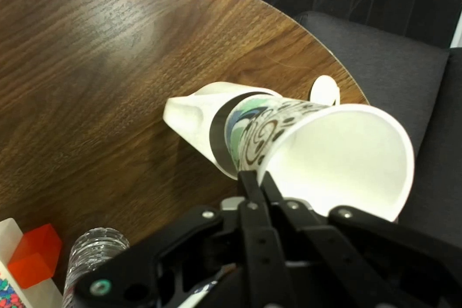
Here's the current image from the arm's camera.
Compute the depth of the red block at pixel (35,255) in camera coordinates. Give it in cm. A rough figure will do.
About 29 cm from the camera.

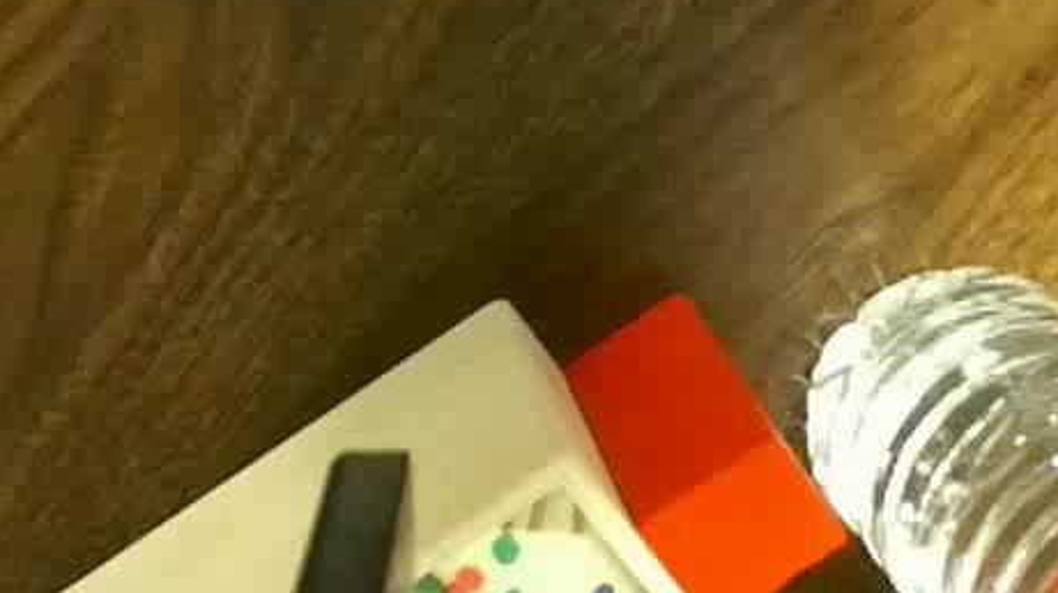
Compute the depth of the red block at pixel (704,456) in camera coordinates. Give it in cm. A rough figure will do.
About 30 cm from the camera.

